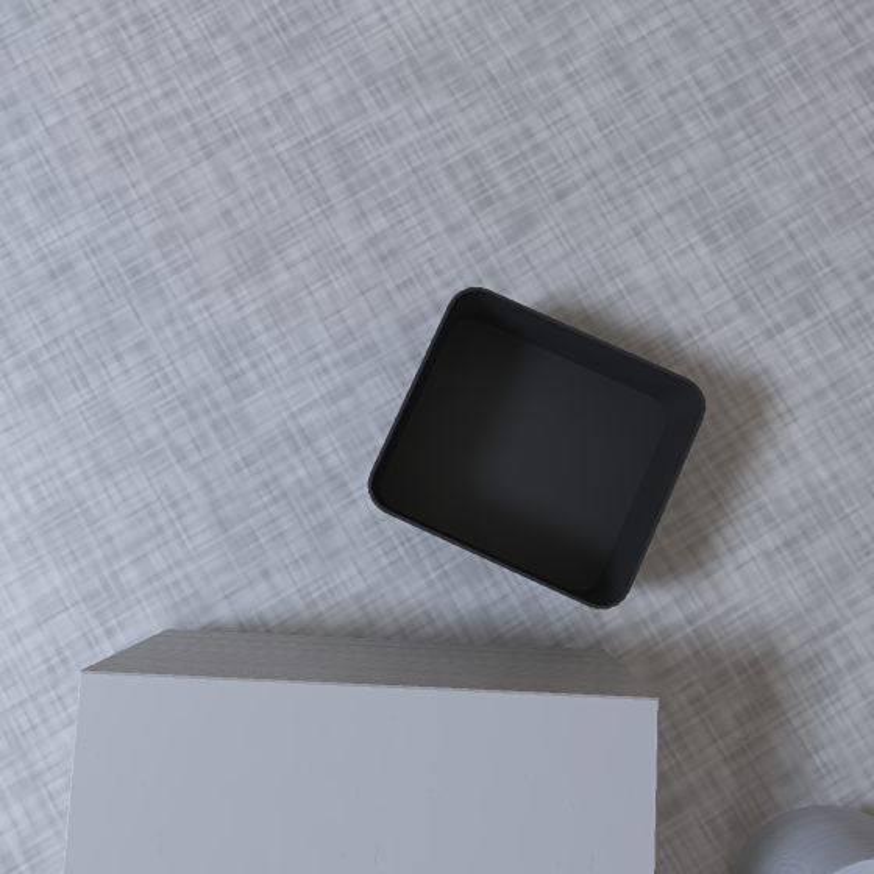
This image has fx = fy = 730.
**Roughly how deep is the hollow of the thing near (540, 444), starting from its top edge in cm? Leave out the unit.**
4.6

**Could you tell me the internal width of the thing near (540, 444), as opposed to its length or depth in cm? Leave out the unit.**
9.6

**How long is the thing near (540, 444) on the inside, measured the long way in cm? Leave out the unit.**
10.9

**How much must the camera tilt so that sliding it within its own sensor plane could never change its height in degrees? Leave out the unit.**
5

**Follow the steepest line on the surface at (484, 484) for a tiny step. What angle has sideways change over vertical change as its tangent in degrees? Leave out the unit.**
90

